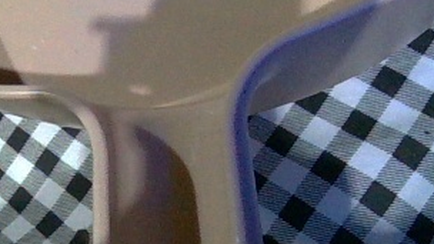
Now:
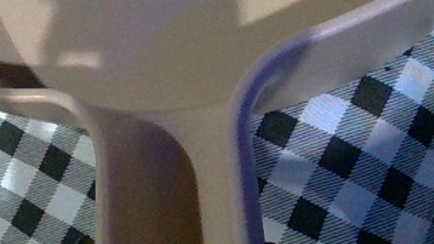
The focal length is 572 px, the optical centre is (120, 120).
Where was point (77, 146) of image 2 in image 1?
hidden
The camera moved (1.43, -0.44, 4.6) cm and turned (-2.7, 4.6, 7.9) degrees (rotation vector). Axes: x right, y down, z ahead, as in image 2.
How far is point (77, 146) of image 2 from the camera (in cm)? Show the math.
Same point in image 1: hidden, so can't triangulate
Depth by eye ~ 19.5 cm
